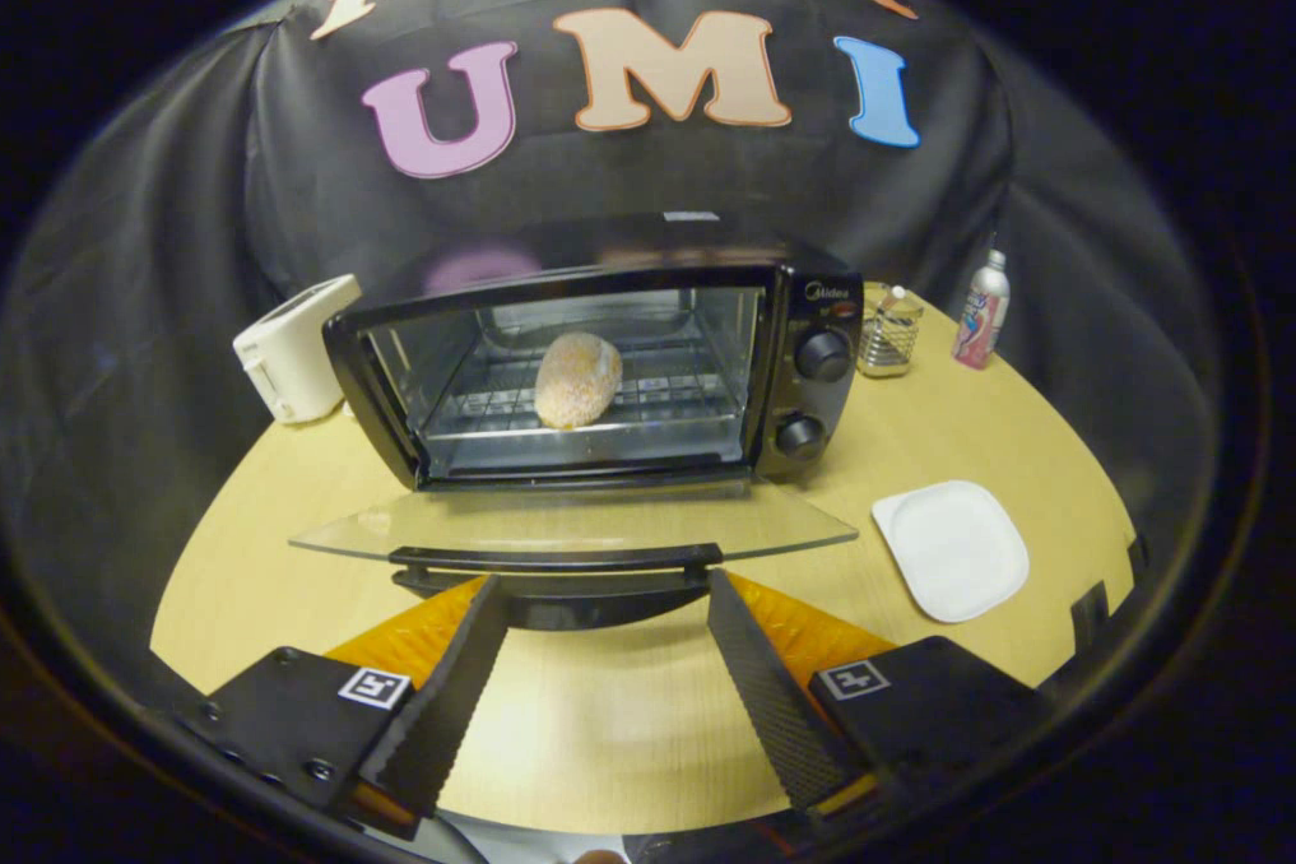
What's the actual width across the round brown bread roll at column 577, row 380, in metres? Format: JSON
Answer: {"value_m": 0.060}
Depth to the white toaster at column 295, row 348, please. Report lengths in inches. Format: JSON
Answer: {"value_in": 16.2}
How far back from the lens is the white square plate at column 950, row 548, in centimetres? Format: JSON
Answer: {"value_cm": 24.0}
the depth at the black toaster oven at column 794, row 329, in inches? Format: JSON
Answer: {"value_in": 9.0}
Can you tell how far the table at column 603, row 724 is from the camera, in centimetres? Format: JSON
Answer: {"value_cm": 19.4}
